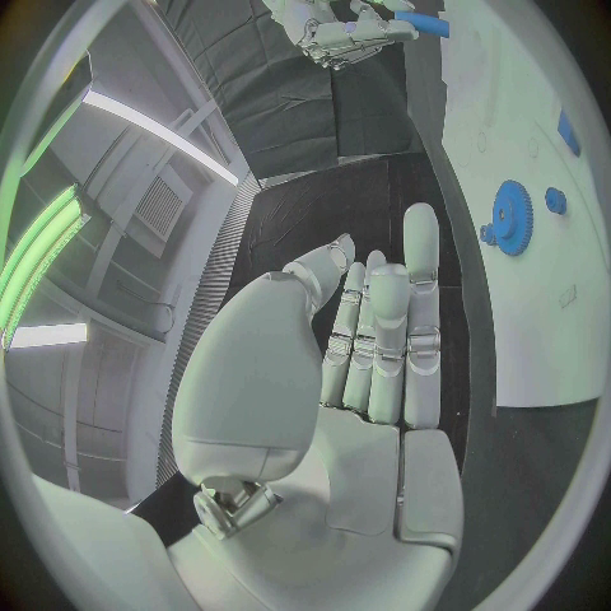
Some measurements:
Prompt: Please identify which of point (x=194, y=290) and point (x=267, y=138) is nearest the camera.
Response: point (x=267, y=138)

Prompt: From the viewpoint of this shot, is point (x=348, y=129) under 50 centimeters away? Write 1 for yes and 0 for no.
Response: 0

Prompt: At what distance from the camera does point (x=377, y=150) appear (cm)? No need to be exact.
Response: approximately 92 centimeters

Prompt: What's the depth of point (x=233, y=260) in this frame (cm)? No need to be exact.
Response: approximately 121 centimeters

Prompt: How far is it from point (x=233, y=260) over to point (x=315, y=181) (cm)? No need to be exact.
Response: approximately 75 centimeters

